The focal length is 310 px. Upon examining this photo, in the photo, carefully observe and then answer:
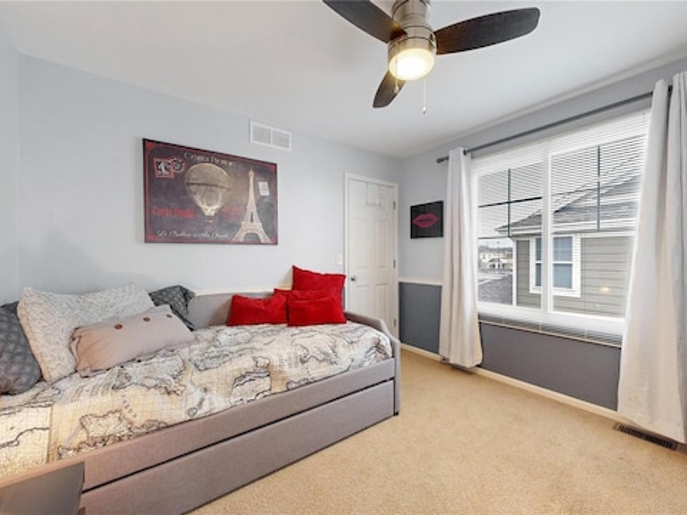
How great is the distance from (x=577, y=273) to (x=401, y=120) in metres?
2.06

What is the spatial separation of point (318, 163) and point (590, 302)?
2.82 m

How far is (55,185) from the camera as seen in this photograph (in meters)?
2.20

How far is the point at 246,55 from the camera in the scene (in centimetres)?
204

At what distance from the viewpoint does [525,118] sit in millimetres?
2817

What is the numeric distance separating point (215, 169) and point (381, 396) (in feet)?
7.60

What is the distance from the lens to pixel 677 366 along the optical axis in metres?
1.86

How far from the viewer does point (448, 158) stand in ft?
11.2

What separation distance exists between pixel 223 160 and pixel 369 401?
7.65 ft

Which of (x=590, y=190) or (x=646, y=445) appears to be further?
(x=590, y=190)

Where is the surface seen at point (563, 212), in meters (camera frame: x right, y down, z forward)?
(1.89, -0.38, 2.61)

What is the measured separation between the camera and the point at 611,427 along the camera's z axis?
2.16 m

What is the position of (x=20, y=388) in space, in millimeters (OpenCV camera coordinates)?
(-1405, 573, 1420)

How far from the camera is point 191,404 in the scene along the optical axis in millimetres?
1572

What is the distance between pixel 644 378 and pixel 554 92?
220cm

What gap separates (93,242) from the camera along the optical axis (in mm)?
2325

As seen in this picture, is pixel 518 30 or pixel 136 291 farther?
pixel 136 291

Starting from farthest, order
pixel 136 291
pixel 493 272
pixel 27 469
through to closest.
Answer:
1. pixel 493 272
2. pixel 136 291
3. pixel 27 469

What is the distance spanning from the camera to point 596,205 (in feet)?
7.92

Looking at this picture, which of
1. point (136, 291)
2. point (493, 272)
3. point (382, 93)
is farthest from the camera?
point (493, 272)

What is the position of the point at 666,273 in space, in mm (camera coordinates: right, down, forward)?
(2074, 106, 1935)

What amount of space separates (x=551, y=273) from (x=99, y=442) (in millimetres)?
3257

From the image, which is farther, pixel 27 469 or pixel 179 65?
pixel 179 65
